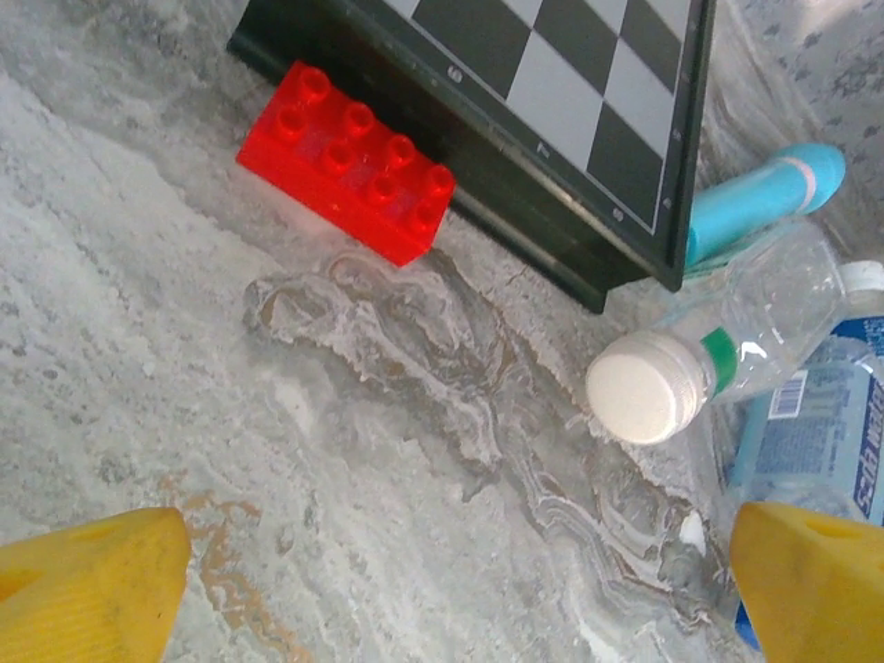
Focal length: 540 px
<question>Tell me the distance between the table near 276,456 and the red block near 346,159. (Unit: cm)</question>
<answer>8.9 centimetres</answer>
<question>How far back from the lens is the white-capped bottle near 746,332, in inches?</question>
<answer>8.5 inches</answer>
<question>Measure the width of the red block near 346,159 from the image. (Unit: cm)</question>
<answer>3.6 centimetres</answer>
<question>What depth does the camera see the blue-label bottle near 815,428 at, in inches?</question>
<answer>10.1 inches</answer>
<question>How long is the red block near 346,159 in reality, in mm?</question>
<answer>61 millimetres</answer>
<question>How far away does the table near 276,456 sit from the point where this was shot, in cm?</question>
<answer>15.4 centimetres</answer>
